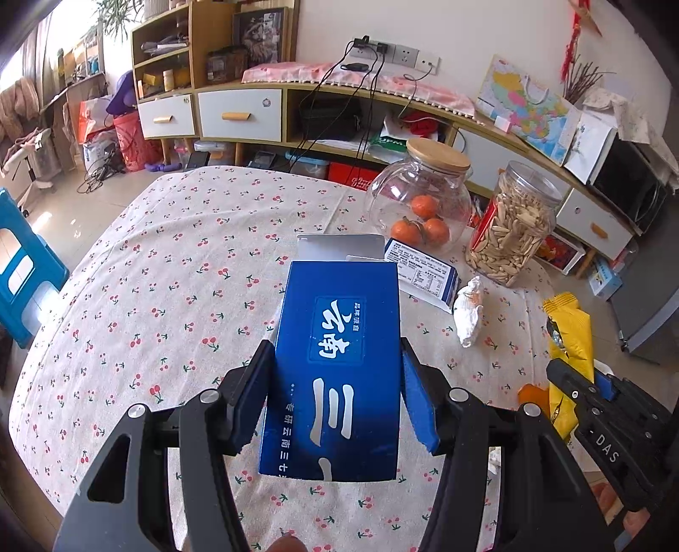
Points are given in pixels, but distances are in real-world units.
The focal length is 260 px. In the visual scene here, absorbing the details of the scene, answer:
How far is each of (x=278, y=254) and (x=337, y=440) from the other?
24.4 cm

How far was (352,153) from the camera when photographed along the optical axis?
0.790m

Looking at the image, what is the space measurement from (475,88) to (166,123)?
1265mm

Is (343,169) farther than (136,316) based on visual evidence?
Yes

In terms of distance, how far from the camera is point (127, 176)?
3.353 feet

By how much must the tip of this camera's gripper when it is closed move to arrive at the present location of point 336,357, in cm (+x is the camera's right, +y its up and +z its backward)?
(0.1, 0.3, 2.6)

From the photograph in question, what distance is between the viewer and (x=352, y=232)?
34.1 cm

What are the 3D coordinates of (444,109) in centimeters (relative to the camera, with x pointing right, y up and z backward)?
(33.5, 52.2, -62.0)

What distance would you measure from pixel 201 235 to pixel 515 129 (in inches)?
41.03

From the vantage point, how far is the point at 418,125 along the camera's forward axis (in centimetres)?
72.6

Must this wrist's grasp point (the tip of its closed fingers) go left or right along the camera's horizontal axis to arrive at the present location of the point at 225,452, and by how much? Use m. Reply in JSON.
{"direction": "left", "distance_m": 0.032}

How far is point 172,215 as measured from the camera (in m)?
0.337

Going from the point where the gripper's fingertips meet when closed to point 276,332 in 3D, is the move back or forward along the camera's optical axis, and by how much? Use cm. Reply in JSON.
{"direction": "forward", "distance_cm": 10.9}

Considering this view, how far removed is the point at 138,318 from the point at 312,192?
299 millimetres

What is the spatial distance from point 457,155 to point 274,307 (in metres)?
0.283

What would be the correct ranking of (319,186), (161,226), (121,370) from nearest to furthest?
(121,370), (161,226), (319,186)

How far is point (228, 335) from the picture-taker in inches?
9.13

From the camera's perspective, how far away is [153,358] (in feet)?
0.670

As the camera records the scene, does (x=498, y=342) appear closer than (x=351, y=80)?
Yes

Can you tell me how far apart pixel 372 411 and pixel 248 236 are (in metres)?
0.278

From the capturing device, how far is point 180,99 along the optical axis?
0.712m

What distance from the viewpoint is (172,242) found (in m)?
0.301

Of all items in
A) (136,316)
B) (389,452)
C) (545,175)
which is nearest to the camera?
(389,452)

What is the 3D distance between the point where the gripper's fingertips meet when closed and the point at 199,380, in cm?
15.0

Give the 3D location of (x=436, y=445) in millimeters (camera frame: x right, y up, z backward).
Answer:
(29, -47, -60)

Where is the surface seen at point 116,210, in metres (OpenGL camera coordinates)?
(-0.988, 0.318, -0.848)

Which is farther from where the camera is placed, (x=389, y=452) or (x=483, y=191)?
(x=483, y=191)
